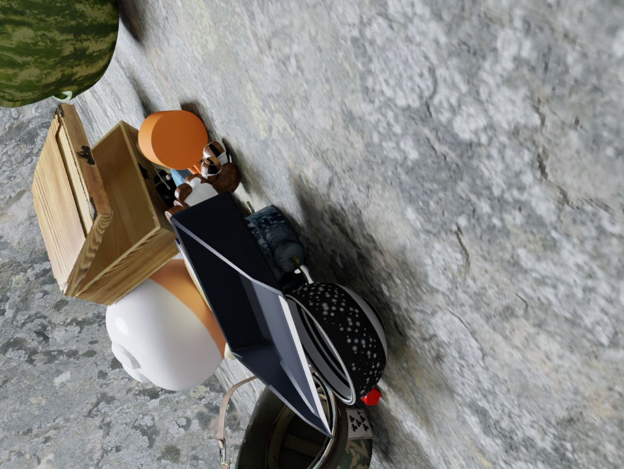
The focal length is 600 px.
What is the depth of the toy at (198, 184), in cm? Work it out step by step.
Endpoints: (220, 142), (167, 218)
Physical span ≈ 11.6 cm
Span in the image = sqrt((220 - 167)^2 + (218 - 142)^2) = 93 px
Distance from the camera = focal length * physical span / span in the image = 600 * 11.6 / 93 = 74.8 cm
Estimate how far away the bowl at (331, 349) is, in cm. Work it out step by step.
Endpoints: (307, 282), (376, 387)
Physical span ≈ 12.1 cm
Span in the image = sqrt((376 - 307)^2 + (387 - 282)^2) = 126 px
Distance from the camera = focal length * physical span / span in the image = 600 * 12.1 / 126 = 57.6 cm
